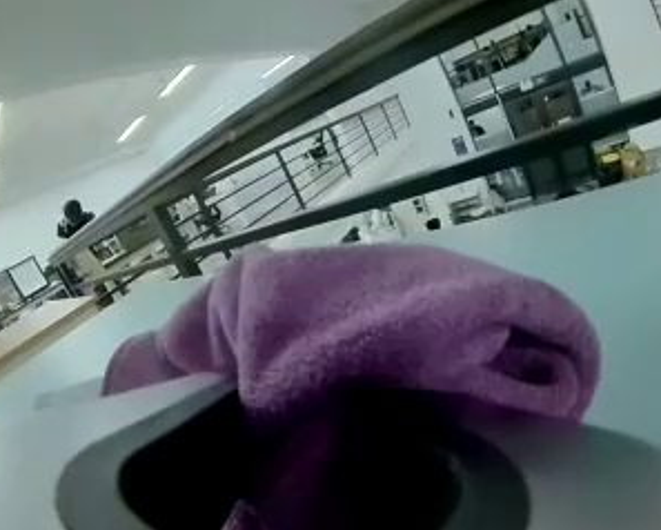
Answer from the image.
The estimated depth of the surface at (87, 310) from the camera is 1.16 m.
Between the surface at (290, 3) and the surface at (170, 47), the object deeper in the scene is the surface at (290, 3).
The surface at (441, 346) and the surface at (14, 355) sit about 1.45 m from each other.
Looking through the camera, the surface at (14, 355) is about 0.91 m away.
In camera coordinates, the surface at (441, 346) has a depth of 0.08 m.
